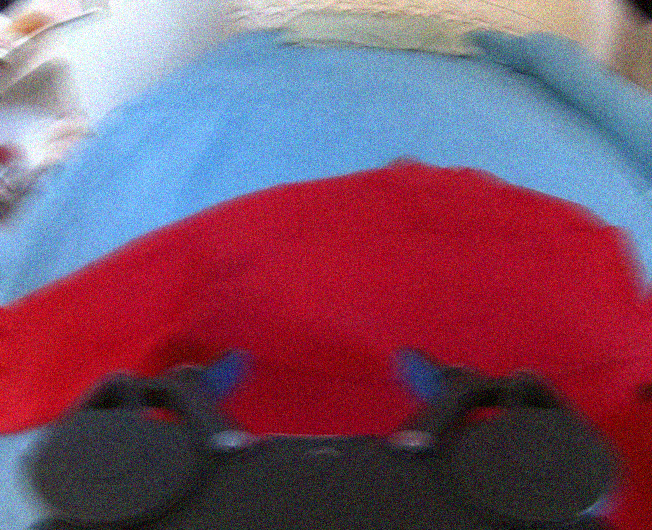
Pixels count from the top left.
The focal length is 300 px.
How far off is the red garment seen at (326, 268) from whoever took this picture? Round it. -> about 20 centimeters
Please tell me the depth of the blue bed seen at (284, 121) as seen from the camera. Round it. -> about 36 centimeters
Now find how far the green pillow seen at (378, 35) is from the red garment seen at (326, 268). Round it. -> about 97 centimeters
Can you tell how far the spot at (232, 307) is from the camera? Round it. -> about 19 centimeters
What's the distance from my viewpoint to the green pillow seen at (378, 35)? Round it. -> about 72 centimeters
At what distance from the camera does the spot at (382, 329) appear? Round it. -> about 18 centimeters
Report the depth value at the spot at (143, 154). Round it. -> about 33 centimeters
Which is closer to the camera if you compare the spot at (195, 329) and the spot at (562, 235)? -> the spot at (195, 329)
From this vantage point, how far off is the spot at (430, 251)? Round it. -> about 21 centimeters
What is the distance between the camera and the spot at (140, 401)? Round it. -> about 7 centimeters
